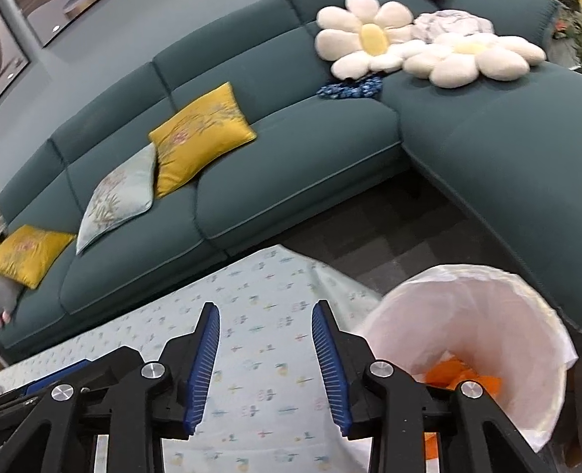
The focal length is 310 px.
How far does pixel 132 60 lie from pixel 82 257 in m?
1.004

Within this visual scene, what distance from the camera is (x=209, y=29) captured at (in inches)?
46.68

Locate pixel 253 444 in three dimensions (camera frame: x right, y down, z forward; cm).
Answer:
(-3.9, 24.5, 30.5)

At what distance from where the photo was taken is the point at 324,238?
1.191m

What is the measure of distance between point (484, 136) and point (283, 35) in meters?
1.070

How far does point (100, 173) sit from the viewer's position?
4.304ft

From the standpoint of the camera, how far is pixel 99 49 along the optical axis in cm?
115.2

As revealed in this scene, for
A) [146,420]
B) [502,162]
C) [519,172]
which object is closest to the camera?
[146,420]

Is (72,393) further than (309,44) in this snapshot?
No

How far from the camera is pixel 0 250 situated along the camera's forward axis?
1.048 m

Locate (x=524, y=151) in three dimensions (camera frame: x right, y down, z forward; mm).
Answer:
(479, -169, 480)

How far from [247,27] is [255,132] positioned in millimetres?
612

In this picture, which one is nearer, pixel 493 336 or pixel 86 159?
pixel 493 336

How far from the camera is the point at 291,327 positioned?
16.27 inches

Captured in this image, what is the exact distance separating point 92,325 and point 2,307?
581mm

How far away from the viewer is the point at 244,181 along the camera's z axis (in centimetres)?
91.6

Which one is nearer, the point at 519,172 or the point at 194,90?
the point at 519,172

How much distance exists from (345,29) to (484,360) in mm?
1322

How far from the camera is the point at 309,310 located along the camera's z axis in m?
0.421

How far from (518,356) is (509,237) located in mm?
265

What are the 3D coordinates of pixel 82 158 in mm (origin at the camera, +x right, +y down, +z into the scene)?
(-1087, -415, 1326)

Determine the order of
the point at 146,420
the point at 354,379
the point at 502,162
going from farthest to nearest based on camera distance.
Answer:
the point at 502,162
the point at 354,379
the point at 146,420

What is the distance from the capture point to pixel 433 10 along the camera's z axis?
1.126 m
